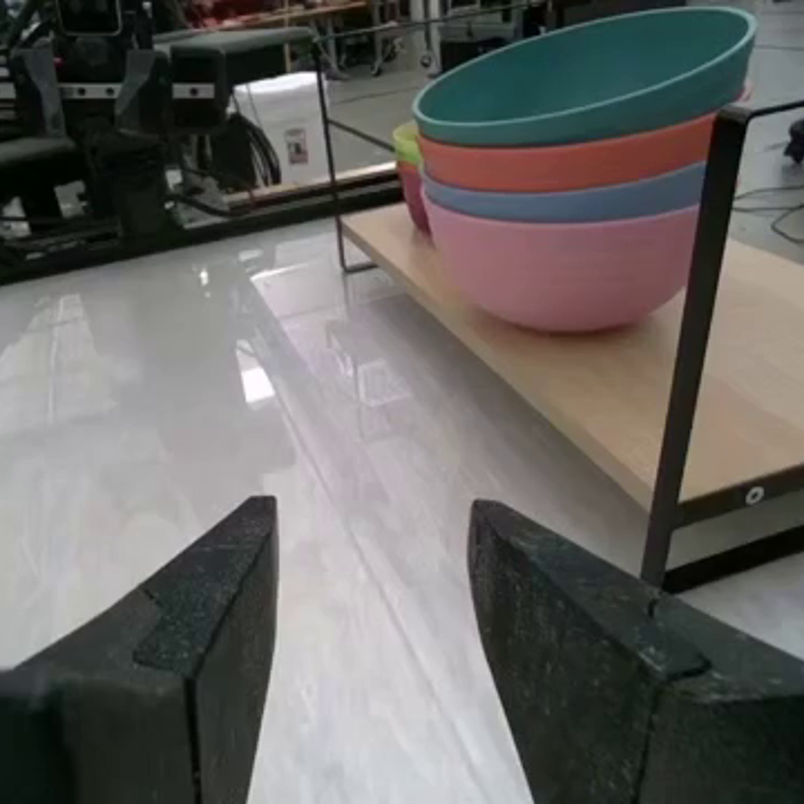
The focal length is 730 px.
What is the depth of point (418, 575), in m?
0.321
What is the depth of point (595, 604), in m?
0.071
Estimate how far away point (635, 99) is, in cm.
28.2
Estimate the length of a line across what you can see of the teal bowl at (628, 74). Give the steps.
Actual size ~ 15.0 cm
Edge pixels: (417, 116), (752, 49)
Size in the image = sqrt((752 - 417)**2 + (116 - 49)**2) = 342 px
